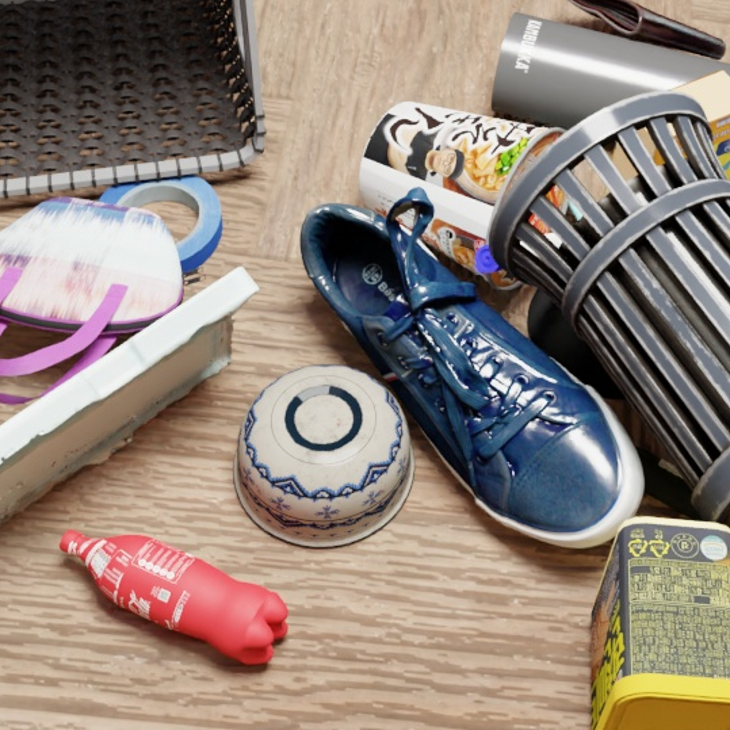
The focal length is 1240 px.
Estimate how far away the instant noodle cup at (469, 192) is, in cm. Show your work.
Opposite edges: (394, 106), (518, 286)
Physical size: about 15.9 cm
Size in pixels = sqrt((518 - 394)^2 + (286 - 106)^2) = 219 px
Depth = focal length * physical size / size in pixels = 1240 * 15.9 / 219 = 90.0 cm
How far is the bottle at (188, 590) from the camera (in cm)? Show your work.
Opposite edges: (62, 535), (283, 638)
Physical size: about 14.1 cm
Size in pixels = sqrt((283 - 62)^2 + (638 - 535)^2) = 244 px
Depth = focal length * physical size / size in pixels = 1240 * 14.1 / 244 = 71.7 cm
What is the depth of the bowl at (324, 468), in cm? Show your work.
Opposite edges: (323, 364), (323, 548)
Physical size: about 11.5 cm
Size in pixels = 548 - 364 = 184 px
Depth = focal length * physical size / size in pixels = 1240 * 11.5 / 184 = 77.5 cm
